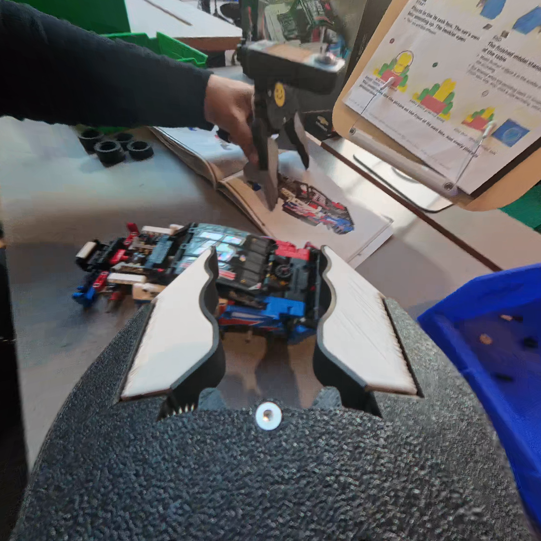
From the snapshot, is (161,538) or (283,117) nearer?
(161,538)

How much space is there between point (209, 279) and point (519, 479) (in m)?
0.301

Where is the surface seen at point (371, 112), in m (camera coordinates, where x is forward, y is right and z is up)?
(0.402, 0.179, 0.281)

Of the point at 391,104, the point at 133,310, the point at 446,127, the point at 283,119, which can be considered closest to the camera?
the point at 133,310

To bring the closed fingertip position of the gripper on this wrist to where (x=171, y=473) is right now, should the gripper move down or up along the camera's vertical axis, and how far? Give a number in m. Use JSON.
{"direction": "down", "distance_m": 0.052}

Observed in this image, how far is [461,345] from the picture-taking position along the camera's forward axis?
22.7 centimetres

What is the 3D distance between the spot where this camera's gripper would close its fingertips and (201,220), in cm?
24.1

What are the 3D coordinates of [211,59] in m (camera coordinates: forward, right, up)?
(0.777, -0.203, 0.721)

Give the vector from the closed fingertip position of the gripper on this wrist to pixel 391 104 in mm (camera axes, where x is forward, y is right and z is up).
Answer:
(233, 205, 268)

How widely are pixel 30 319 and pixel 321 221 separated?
0.396 m

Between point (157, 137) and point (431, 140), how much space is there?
1.685 ft

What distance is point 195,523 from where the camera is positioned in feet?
0.124

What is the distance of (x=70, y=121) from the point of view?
0.980 feet

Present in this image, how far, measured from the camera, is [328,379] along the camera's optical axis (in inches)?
2.86

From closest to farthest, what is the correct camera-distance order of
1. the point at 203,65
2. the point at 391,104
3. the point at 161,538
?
the point at 161,538
the point at 391,104
the point at 203,65

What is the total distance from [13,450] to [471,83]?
2.321ft

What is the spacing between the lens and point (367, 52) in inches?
15.69

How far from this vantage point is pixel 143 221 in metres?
0.346

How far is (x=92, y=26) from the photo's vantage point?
23.04 inches

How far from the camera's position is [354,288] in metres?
0.098

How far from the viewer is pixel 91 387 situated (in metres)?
0.061

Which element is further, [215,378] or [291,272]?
[291,272]

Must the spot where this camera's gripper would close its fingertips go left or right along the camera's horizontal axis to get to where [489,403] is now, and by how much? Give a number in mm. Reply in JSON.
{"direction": "right", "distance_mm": 193}

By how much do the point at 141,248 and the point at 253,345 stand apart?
0.178 m

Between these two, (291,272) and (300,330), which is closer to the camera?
(300,330)

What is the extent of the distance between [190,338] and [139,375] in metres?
0.017

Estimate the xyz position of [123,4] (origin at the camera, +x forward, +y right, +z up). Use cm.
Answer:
(57.7, -37.4, 67.5)
